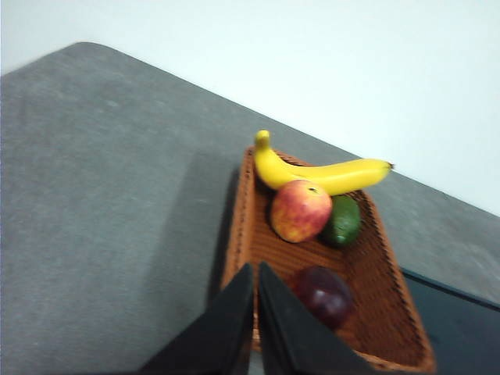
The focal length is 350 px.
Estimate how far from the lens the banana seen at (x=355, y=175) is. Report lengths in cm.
about 46.8 centimetres
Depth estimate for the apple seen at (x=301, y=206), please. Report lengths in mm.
about 398 millimetres
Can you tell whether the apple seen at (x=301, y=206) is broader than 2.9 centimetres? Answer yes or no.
yes
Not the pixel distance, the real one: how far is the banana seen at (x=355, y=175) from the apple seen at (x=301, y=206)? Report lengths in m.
about 0.113 metres
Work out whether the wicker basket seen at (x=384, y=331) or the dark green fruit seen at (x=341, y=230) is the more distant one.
the dark green fruit
